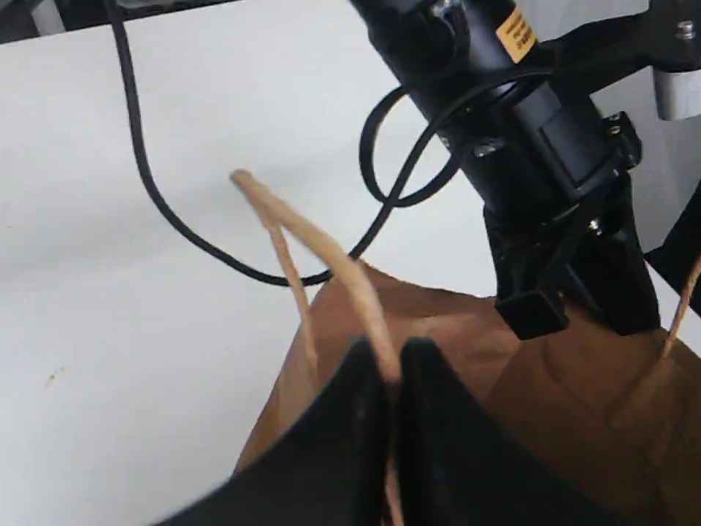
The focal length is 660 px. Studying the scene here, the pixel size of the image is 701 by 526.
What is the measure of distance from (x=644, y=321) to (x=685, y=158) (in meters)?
0.85

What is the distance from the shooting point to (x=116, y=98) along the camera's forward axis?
82.4cm

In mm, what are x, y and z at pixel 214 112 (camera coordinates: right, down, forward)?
(-164, -183, 809)

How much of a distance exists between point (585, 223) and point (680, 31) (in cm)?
9.1

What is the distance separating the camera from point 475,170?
0.31 metres

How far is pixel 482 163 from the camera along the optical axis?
0.30m

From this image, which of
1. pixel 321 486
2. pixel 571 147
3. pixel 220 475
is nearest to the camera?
pixel 321 486

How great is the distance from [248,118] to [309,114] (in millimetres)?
73

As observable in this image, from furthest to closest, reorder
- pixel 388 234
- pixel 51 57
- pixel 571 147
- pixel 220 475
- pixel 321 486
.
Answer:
pixel 51 57 → pixel 388 234 → pixel 220 475 → pixel 571 147 → pixel 321 486

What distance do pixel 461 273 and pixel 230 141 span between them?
31.6 cm

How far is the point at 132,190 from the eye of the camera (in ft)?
2.38

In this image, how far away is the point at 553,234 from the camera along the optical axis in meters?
0.29

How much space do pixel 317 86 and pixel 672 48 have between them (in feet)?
2.00

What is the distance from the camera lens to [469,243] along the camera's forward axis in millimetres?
679

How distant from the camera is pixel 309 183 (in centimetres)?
73.5

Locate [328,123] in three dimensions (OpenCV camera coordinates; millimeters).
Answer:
(-26, -168, 799)

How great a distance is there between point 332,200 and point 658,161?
2.181 feet

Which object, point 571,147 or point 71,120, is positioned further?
point 71,120

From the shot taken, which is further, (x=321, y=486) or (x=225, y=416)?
(x=225, y=416)

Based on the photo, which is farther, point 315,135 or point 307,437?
point 315,135

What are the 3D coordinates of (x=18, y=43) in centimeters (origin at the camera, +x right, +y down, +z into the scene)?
(-43.7, -29.0, 89.8)

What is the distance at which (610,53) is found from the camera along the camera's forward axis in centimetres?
28.0

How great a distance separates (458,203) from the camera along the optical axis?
715 millimetres
